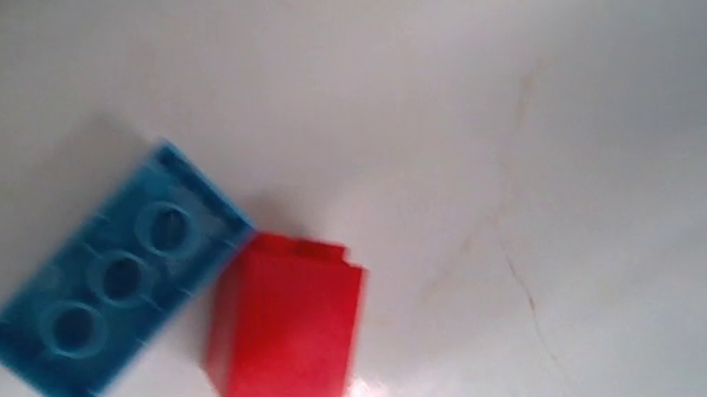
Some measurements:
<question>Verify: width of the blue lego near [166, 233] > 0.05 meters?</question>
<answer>no</answer>
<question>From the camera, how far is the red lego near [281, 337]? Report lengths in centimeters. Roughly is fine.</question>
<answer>about 13 centimeters</answer>
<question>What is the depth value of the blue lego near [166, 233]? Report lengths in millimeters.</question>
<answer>about 135 millimeters</answer>
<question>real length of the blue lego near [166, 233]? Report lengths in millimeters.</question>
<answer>about 62 millimeters</answer>
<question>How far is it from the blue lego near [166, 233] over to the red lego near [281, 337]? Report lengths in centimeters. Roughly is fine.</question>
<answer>about 4 centimeters</answer>
